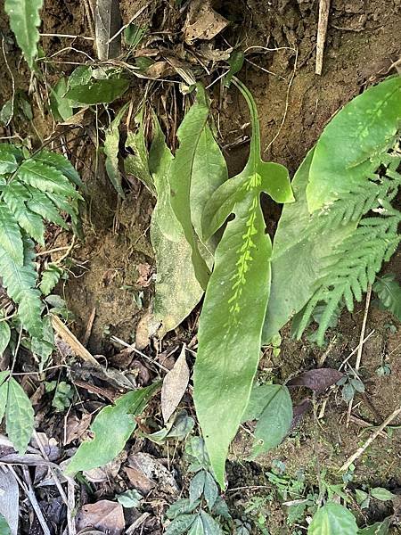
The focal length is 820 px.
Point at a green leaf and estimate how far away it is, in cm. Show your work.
Position in the image: (236, 296)
Edge pixels: (218, 481), (247, 89)
Span in the image = √((247 - 218)² + (481 - 89)²) = 393 px
Actual span ≈ 29.9 cm
Depth = focal length × actual span / span in the image = 820 × 29.9 / 393 = 62.4 cm
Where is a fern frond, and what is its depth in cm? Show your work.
Position in the image: (45, 178)
Edge pixels: (20, 167), (79, 195)
Span in the image = √((79 - 20)² + (195 - 167)²) = 65 px
Actual span ≈ 5.6 cm
Depth = focal length × actual span / span in the image = 820 × 5.6 / 65 = 70.6 cm
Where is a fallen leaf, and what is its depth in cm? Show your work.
Position in the image: (175, 386)
Edge pixels: (164, 422), (184, 346)
Span in the image = √((184 - 164)² + (422 - 346)²) = 79 px
Actual span ≈ 7.6 cm
Depth = focal length × actual span / span in the image = 820 × 7.6 / 79 = 78.9 cm
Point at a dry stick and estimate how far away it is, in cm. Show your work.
Position in the image: (361, 345)
Edge pixels: (347, 425), (370, 284)
Span in the image = √((370 - 347)² + (425 - 284)²) = 143 px
Actual span ≈ 12.2 cm
Depth = focal length × actual span / span in the image = 820 × 12.2 / 143 = 70.0 cm
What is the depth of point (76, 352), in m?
0.85
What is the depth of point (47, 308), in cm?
84.1
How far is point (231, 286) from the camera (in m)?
0.62
